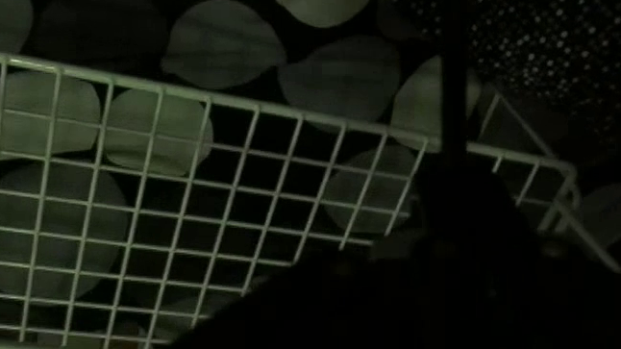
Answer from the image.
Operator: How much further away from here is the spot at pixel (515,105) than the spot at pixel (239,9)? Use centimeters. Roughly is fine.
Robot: 8 cm
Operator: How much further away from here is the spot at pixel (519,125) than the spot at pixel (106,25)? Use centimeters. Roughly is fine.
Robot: 10 cm
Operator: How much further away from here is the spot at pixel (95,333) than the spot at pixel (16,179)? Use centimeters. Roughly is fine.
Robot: 11 cm
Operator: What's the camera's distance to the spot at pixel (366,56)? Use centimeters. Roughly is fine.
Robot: 56 cm
